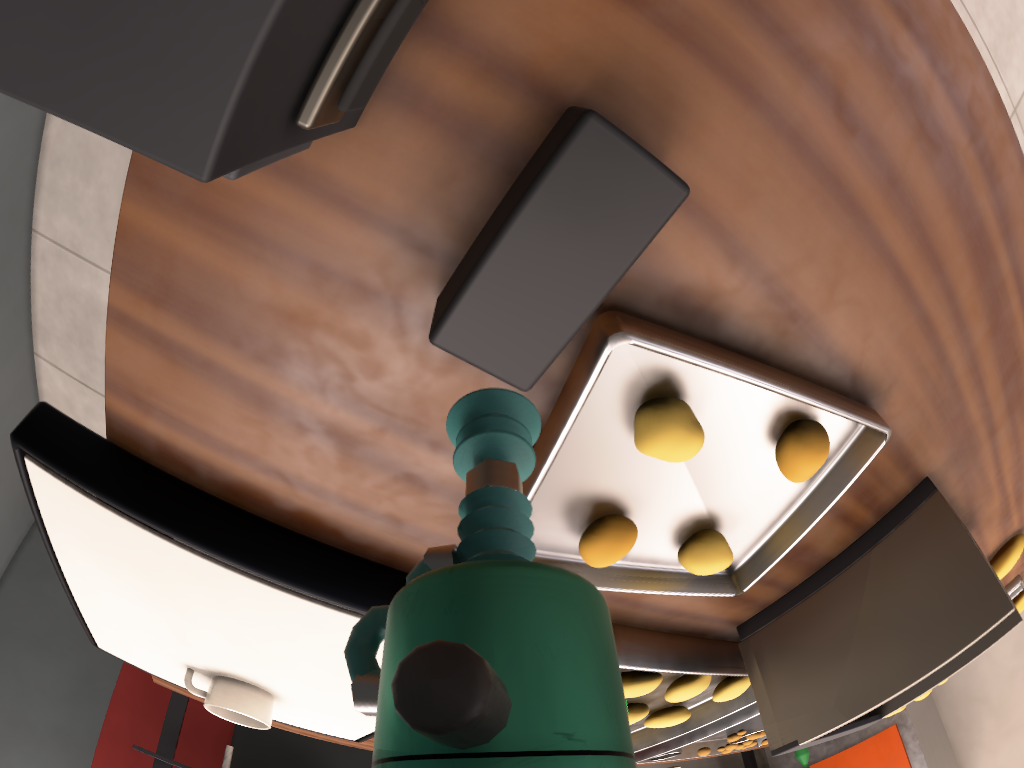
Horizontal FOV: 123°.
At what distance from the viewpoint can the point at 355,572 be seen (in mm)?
350

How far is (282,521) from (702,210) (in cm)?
36.6

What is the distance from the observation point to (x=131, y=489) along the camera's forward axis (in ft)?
0.901

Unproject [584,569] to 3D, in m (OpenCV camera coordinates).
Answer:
(0.060, 0.153, 0.368)

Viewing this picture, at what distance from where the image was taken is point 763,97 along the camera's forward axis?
0.598 feet

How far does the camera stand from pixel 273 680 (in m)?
0.444

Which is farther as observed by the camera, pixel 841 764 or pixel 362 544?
pixel 841 764

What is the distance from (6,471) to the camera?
1.037 metres

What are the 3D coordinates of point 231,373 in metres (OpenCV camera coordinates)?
(-0.174, -0.007, 0.260)

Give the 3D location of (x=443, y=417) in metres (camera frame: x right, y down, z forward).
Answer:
(-0.042, 0.020, 0.286)

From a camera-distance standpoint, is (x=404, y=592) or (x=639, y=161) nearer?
(x=404, y=592)

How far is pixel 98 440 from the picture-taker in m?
0.279

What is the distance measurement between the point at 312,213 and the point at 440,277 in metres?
0.073

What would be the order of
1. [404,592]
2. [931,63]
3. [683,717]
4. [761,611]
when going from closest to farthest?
1. [404,592]
2. [931,63]
3. [761,611]
4. [683,717]

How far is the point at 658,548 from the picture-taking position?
0.373 meters

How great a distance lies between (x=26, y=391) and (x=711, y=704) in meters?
2.249

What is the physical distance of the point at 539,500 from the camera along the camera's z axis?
32.8 centimetres

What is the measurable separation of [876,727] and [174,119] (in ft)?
9.956

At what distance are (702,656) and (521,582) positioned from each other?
1.837 feet

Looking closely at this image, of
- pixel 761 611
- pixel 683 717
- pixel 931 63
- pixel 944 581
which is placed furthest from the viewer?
pixel 683 717

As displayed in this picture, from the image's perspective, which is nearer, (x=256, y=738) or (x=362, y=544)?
(x=362, y=544)

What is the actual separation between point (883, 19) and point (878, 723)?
9.567 feet

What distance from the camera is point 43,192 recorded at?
2.624 ft
